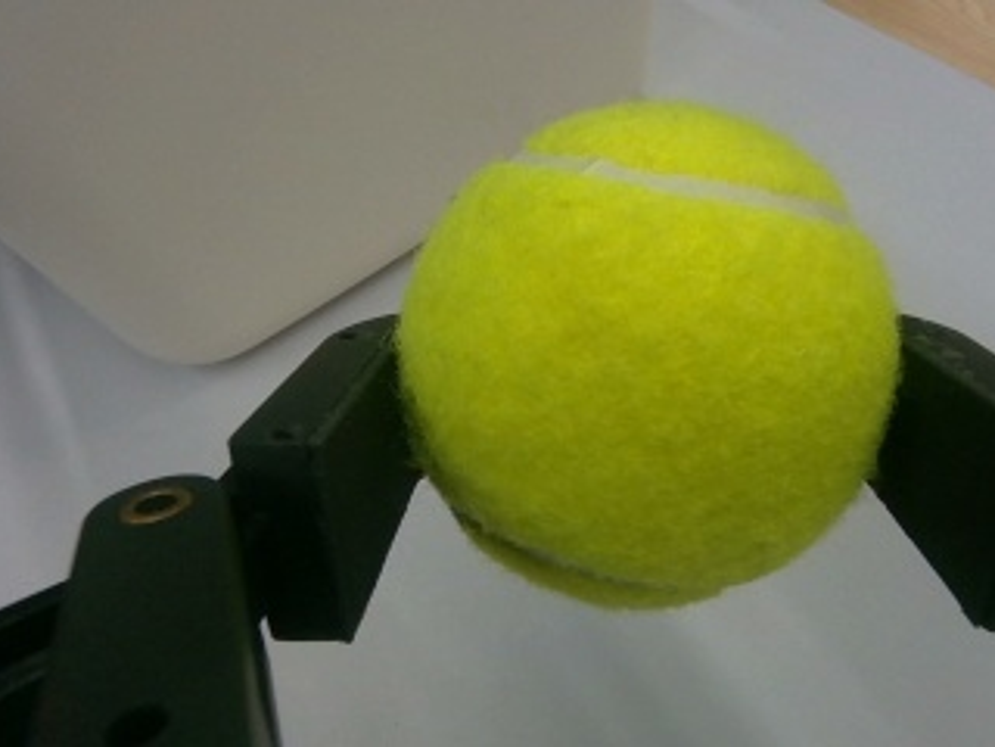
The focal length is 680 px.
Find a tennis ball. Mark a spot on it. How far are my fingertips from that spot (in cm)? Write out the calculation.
Where the fingertips would meet: pixel (643, 412), depth: about 11.2 cm
Tennis ball: pixel (648, 322), depth: about 7.1 cm
Ahead = object depth - fingertip depth = 7.1 - 11.2 = -4.1 cm
Right of the fingertips: about -0.3 cm
Down from the fingertips: about -1.2 cm
Distance = sqrt(ahead^2 + right^2 + down^2) = sqrt((-4.1)^2 + (-0.3)^2 + (-1.2)^2) = 4.3 cm
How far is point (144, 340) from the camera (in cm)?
22.9
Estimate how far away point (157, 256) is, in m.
0.199
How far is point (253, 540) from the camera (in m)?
0.071
